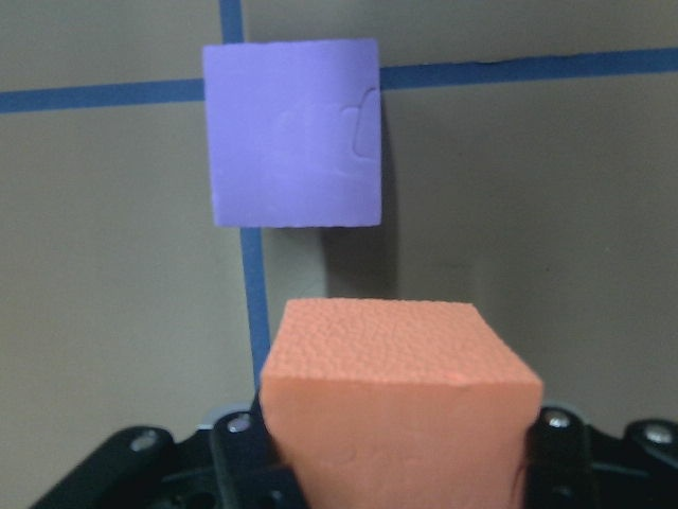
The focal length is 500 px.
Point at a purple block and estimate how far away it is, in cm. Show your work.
Pixel: (292, 106)
Opposite edges: (290, 43), (297, 226)
Apparent size = sqrt((297 - 290)**2 + (226 - 43)**2) = 183 px
Actual size ~ 6.1 cm
Depth = focal length * actual size / apparent size = 500 * 6.1 / 183 = 16.7 cm
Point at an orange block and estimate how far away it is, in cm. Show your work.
Pixel: (398, 403)
Opposite edges: (262, 404), (539, 404)
Apparent size = 539 - 262 = 277 px
Actual size ~ 5.9 cm
Depth = focal length * actual size / apparent size = 500 * 5.9 / 277 = 10.6 cm
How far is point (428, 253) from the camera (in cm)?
23.3
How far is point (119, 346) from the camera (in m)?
0.253
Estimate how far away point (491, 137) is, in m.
0.223
